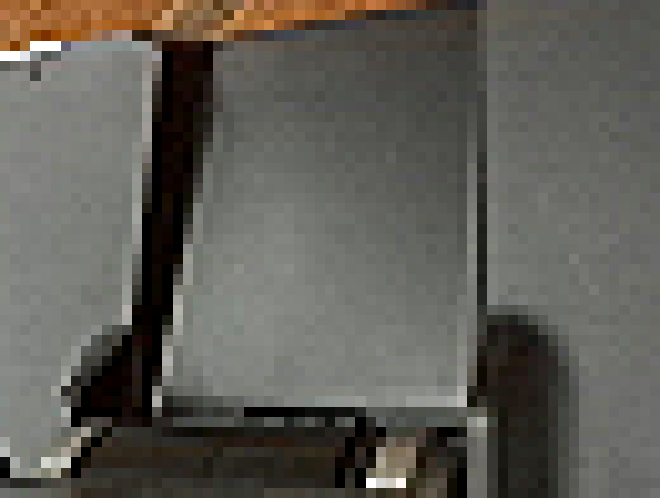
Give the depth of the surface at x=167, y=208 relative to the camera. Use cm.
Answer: Its depth is about 51.8 cm.
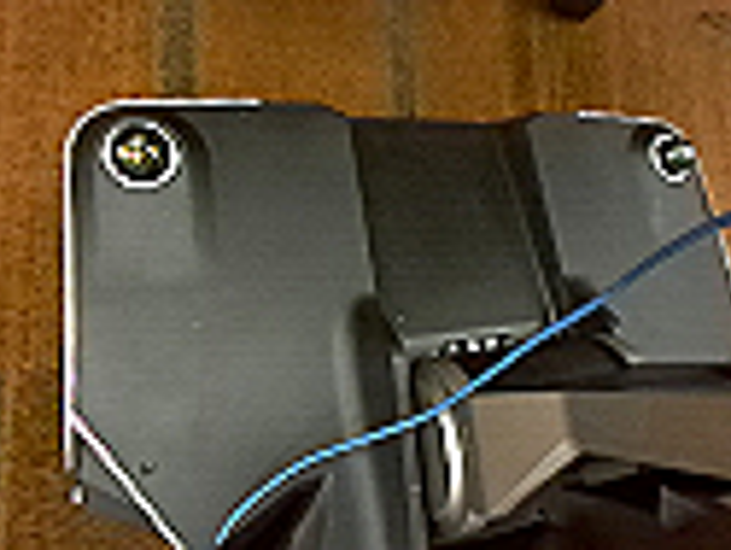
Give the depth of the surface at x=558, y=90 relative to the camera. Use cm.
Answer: Its depth is about 89.0 cm.
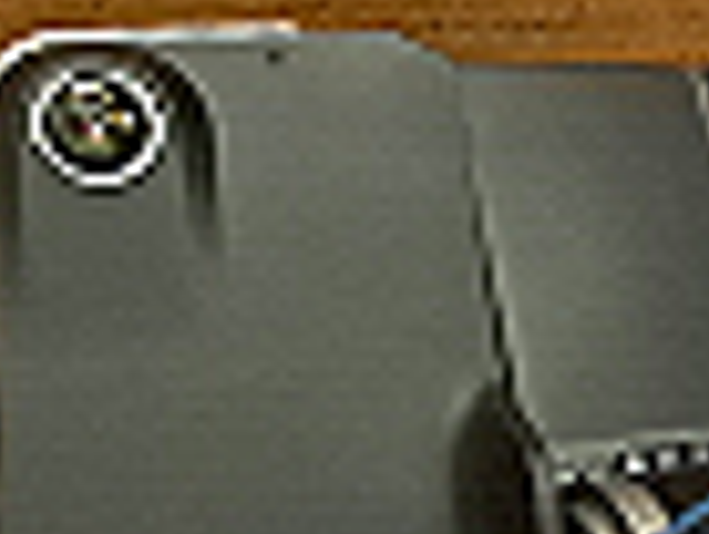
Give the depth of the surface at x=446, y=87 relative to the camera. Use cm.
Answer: Its depth is about 47.5 cm.
